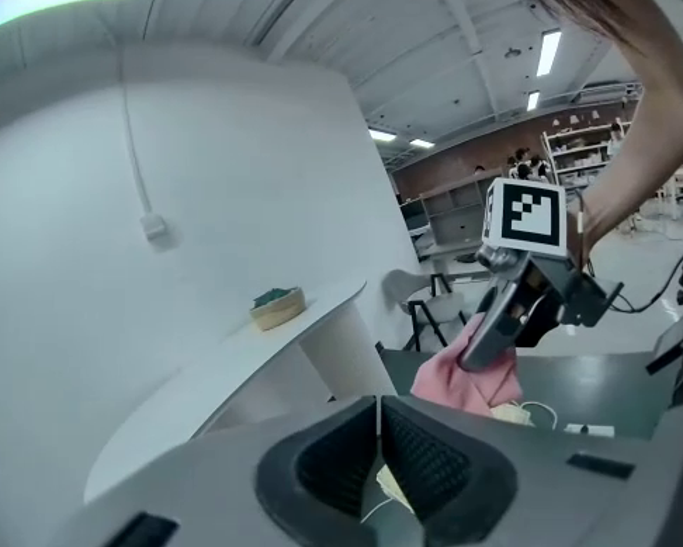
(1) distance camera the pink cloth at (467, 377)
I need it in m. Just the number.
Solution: 0.18
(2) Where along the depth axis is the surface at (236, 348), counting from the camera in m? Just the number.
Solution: 0.73
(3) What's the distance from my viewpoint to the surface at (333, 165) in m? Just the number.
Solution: 1.57
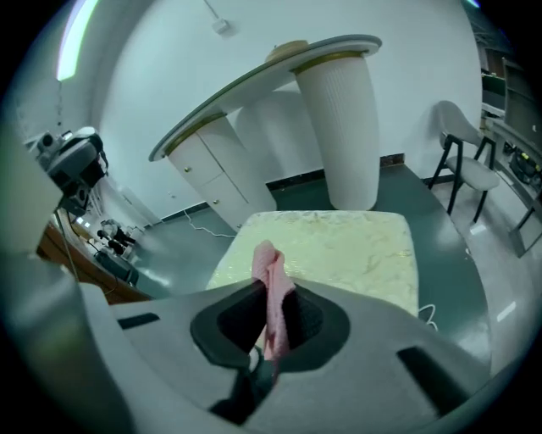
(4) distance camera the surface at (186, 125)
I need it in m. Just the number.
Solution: 0.38
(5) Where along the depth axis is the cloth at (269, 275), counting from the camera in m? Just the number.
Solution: 0.10
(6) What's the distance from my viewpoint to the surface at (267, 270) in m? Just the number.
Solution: 0.10
